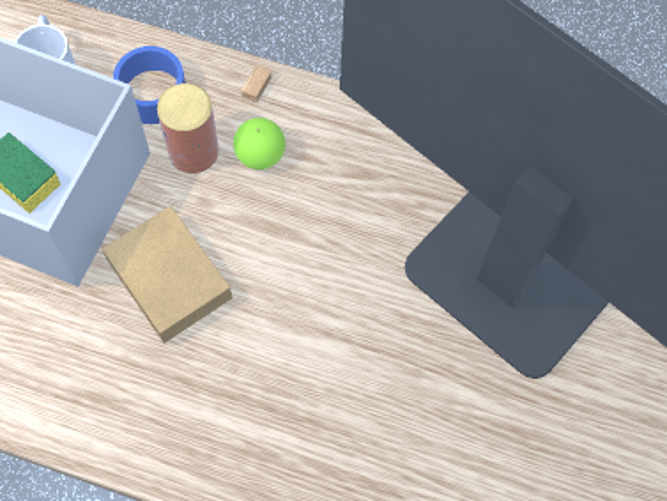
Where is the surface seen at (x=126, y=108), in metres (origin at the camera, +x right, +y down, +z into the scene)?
(-0.242, -0.166, 1.250)

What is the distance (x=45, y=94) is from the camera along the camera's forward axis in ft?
4.40

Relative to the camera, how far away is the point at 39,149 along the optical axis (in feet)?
4.55

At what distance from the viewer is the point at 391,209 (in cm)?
137.0

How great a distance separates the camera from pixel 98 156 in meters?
1.22

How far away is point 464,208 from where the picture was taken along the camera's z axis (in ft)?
4.47

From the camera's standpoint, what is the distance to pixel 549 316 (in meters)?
1.31

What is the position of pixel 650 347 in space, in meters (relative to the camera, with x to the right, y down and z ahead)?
(0.381, 0.116, 1.307)

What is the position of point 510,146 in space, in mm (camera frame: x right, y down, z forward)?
(179, -106, 1087)

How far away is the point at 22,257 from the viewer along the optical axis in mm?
1301

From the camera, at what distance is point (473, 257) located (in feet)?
4.38

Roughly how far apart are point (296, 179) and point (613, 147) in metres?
0.52

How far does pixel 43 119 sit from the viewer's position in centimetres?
140.6
